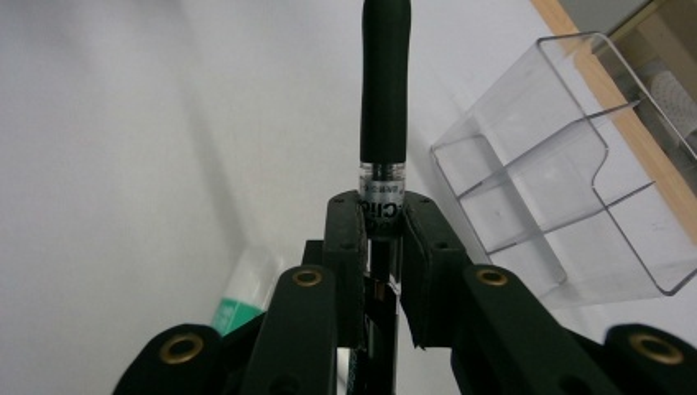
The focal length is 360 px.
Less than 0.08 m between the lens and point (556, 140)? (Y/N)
N.
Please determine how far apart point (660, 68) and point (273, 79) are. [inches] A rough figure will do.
76 in.
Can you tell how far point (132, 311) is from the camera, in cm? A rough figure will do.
16 cm.
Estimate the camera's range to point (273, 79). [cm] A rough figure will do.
24 cm.
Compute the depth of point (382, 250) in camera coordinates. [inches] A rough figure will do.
4 in.
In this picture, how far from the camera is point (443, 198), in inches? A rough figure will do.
10 in.
